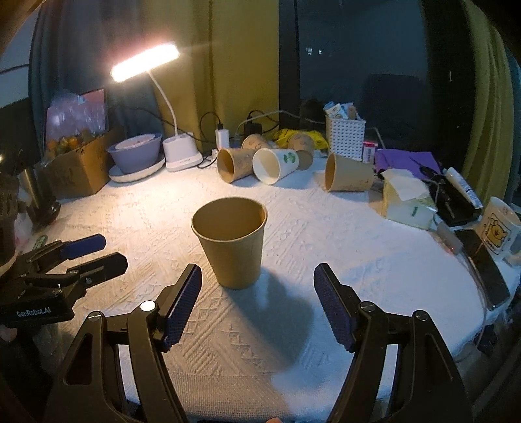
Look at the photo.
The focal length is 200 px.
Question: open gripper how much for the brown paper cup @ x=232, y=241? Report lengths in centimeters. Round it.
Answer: 5 centimeters.

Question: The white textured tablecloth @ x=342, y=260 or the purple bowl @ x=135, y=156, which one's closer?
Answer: The white textured tablecloth.

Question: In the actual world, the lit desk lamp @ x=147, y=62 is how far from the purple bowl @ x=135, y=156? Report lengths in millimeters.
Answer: 238 millimeters.

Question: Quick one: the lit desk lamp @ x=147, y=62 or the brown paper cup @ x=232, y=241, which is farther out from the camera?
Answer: The lit desk lamp.

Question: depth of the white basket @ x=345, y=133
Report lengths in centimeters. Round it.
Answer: 47 centimeters.

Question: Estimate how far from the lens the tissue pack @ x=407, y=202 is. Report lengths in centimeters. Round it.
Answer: 25 centimeters.

